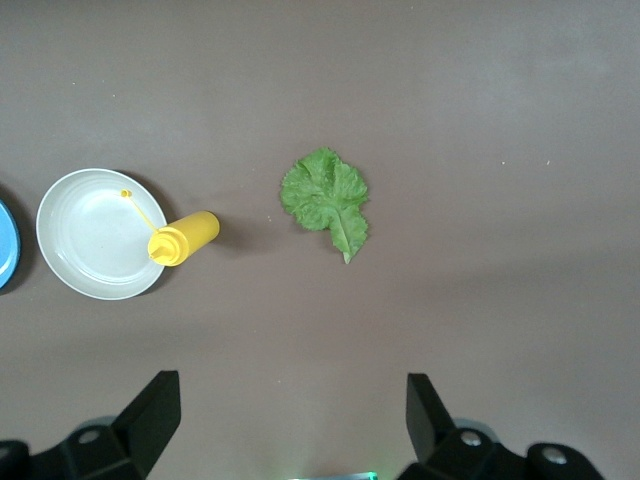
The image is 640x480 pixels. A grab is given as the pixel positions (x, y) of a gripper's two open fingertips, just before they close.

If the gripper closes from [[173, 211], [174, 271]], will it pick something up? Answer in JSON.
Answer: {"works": true}

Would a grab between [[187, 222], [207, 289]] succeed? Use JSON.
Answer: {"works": false, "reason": "slips"}

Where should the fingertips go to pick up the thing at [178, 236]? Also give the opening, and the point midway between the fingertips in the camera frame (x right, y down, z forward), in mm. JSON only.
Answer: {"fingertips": [[160, 218], [189, 267]], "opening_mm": 67, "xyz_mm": [-178, 2, 467]}

